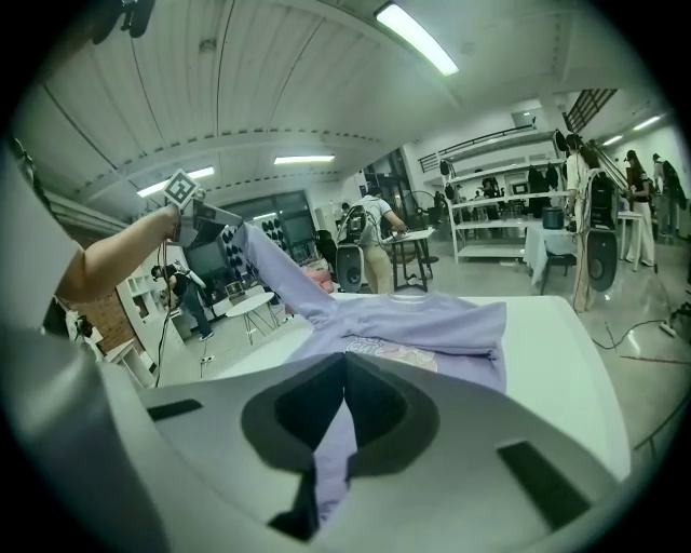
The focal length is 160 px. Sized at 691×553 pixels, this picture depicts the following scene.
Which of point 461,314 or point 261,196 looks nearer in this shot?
point 461,314

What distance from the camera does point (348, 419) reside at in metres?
0.200

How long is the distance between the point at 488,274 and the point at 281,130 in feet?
12.336

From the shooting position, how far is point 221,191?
307.5cm

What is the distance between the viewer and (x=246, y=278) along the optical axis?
3.840 metres

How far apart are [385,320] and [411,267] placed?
2.878m

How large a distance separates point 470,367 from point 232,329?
10.942ft

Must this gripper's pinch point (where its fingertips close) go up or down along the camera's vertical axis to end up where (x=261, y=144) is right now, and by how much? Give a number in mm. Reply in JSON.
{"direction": "up", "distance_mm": 1976}

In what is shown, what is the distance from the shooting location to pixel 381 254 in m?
1.601

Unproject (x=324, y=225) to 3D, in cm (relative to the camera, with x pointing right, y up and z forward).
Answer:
(-51.9, 133.7, 423.5)

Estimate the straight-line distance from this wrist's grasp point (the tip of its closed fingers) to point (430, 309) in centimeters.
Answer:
36.9

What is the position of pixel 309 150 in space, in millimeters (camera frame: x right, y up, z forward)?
(-715, 2581, 2866)

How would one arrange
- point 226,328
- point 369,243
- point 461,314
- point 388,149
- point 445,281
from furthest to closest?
1. point 388,149
2. point 226,328
3. point 445,281
4. point 369,243
5. point 461,314

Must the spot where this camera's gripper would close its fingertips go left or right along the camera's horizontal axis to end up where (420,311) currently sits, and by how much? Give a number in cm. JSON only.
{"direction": "right", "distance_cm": 20.7}

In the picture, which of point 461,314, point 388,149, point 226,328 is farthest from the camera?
point 388,149

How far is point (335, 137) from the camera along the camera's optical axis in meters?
2.539

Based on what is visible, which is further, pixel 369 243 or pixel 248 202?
pixel 248 202

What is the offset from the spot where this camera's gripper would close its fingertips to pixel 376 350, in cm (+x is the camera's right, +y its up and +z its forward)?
(7.4, -10.3, 21.1)

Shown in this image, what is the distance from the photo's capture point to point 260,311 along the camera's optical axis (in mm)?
2957

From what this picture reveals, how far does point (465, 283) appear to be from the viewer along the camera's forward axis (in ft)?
6.229

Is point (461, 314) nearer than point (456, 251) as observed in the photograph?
Yes

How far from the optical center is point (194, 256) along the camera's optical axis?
123.53 inches

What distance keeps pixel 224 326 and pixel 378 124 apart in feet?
16.262

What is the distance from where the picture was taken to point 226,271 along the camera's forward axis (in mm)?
3558

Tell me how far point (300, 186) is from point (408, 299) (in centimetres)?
476.1

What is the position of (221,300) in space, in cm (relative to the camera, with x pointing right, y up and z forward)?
(-292.7, -61.5, 336.7)

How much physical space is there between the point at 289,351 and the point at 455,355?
386 millimetres
